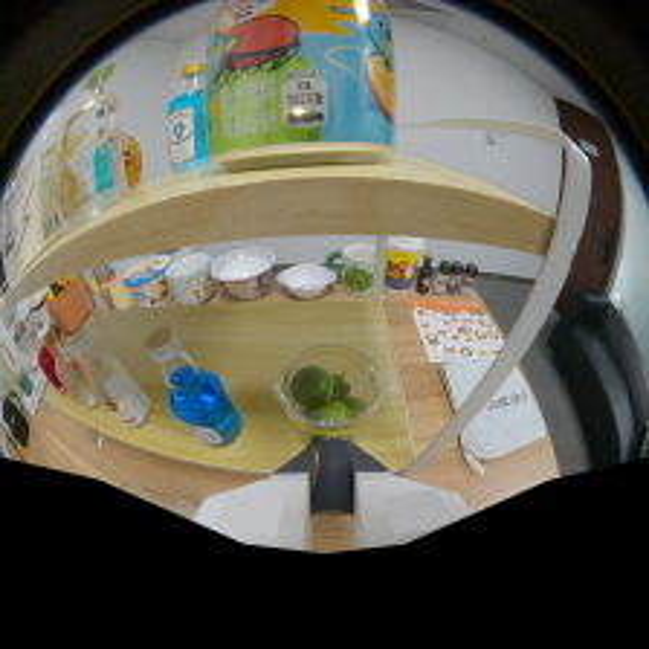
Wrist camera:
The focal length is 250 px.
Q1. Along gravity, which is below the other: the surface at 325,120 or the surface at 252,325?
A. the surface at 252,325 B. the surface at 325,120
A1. A

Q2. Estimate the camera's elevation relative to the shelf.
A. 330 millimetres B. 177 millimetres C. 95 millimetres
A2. B

